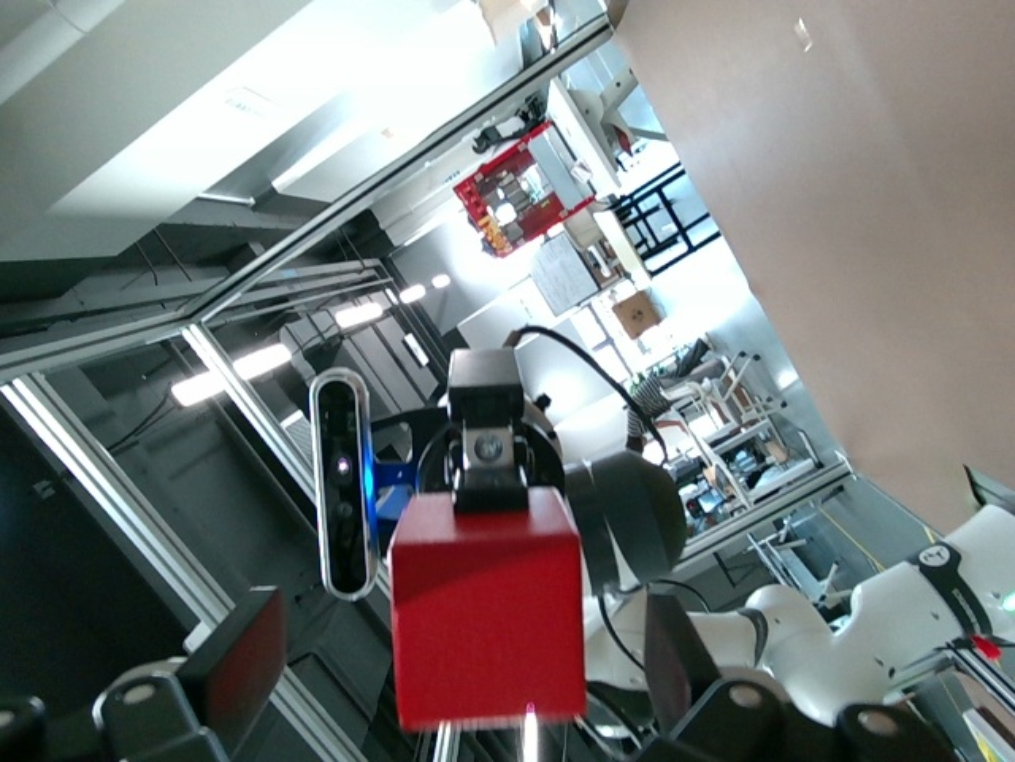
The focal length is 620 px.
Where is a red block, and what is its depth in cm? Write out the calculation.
Position in the image: (484, 586)
Opposite edges: (392, 612), (579, 604)
Apparent size = sqrt((579 - 392)**2 + (612 - 604)**2) = 187 px
True size ~ 4.3 cm
Distance from the camera = focal length * true size / apparent size = 620 * 4.3 / 187 = 14.3 cm
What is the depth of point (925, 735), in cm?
9.4
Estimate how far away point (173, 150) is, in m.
2.791
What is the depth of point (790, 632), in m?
0.909
